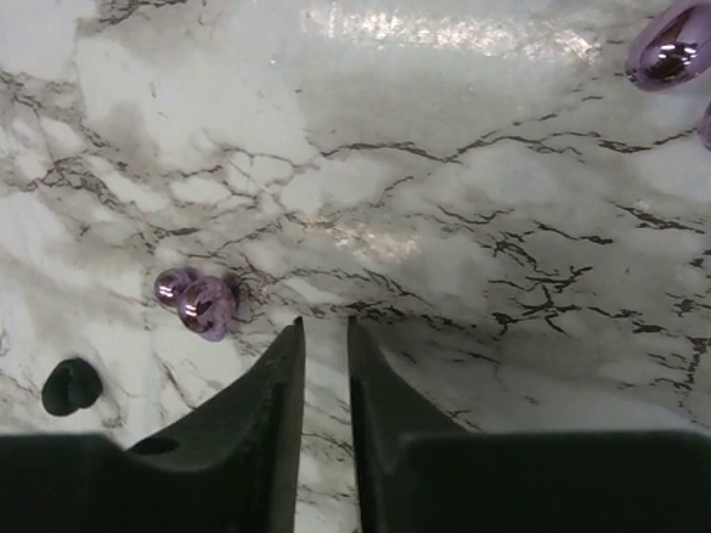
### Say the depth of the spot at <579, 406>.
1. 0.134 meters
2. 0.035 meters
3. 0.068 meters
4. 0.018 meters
1

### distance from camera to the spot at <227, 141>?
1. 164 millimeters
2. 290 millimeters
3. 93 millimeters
1

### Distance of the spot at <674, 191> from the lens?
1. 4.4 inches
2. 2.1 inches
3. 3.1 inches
1

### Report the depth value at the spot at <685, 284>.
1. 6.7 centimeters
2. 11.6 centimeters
2

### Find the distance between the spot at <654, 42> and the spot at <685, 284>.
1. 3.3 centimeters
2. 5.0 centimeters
2

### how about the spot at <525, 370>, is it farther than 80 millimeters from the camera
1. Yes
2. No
1

